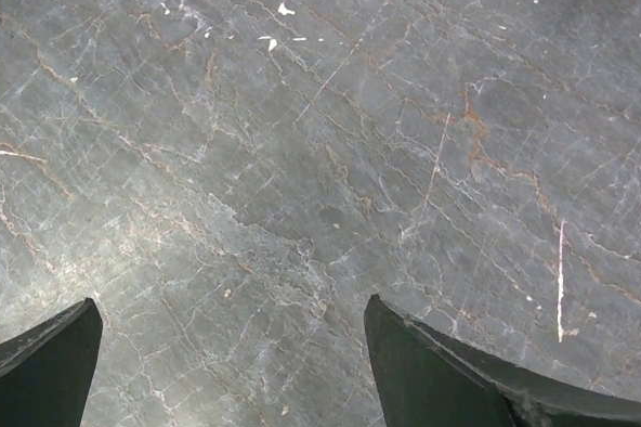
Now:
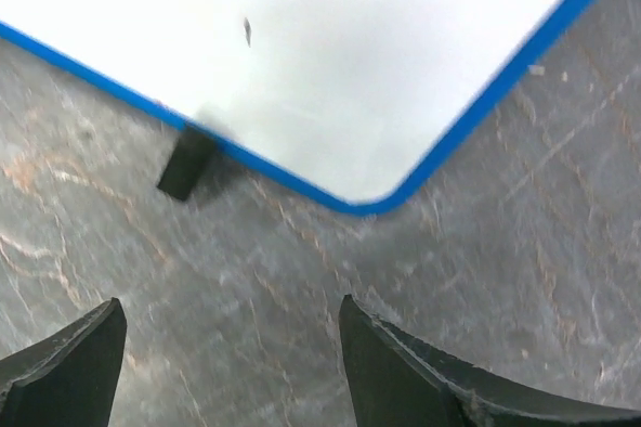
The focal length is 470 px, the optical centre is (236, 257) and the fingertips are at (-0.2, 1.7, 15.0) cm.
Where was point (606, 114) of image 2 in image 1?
[356, 56]
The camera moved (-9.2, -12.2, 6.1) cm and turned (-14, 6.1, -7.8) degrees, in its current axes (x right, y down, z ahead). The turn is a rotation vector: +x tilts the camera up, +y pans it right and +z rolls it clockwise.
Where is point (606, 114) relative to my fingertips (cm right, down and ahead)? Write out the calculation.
In image 1: (356, 56)
Lens distortion: small
With the camera's turn undone = (356, 56) rotated by (14, -6.1, 7.8) degrees = (355, -72)
Disparity in x = 355 − 606 = -251 px
Pixels from centre = 355 − 236 = 119 px
Depth = (focal length × move right − pixels from centre × move ahead) ÷ disparity = (470 × (-9.2) − 119 × 6.1) ÷ (-251) = (-4324 − 725.9) ÷ (-251) = -5049.9 ÷ (-251) = 20.1 cm
Right of the camera ≈ 16.0 cm
Down from the camera ≈ -6.2 cm
Offset = (right, down, depth) − fingertips = (16.0, -6.2, 20.1) − (-0.2, 1.7, 15.0) = (16.2, -7.9, 5.1) cm
Is that point where the fingertips would close? no
